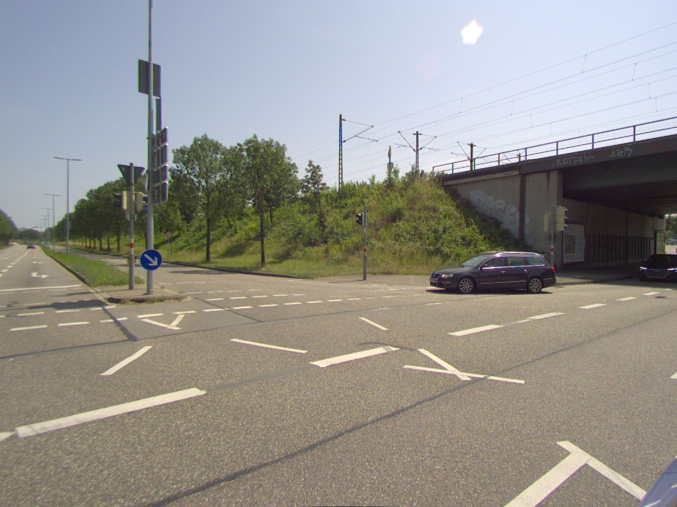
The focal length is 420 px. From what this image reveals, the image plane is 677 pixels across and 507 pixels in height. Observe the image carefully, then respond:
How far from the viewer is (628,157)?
24155mm

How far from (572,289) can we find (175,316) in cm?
1436

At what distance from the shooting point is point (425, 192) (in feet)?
104

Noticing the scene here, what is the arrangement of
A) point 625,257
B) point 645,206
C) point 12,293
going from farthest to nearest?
point 645,206
point 625,257
point 12,293

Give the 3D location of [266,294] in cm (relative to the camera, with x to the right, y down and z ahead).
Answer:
(-219, 122, 1295)

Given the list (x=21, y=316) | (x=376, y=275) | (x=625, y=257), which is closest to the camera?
(x=21, y=316)

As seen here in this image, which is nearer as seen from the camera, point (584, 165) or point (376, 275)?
point (376, 275)

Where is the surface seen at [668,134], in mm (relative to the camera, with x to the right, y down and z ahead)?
(16811, -5810, 20817)

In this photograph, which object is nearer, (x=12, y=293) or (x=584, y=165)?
(x=12, y=293)

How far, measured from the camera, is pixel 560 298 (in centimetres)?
1285

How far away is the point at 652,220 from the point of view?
40.5 metres

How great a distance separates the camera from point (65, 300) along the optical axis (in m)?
11.9

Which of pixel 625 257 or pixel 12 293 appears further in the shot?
pixel 625 257

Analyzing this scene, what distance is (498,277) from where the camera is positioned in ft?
48.9

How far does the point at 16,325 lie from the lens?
321 inches

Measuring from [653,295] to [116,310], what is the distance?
16357 mm

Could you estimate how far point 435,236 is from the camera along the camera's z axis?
25897mm

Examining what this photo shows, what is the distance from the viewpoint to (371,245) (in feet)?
86.8

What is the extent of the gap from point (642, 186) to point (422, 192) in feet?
46.2

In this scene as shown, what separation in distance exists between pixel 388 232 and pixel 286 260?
375 inches

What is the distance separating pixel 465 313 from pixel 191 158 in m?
28.7

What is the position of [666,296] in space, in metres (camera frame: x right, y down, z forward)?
(10.93, 1.39, 13.65)

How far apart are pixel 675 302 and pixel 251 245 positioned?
36.9 m
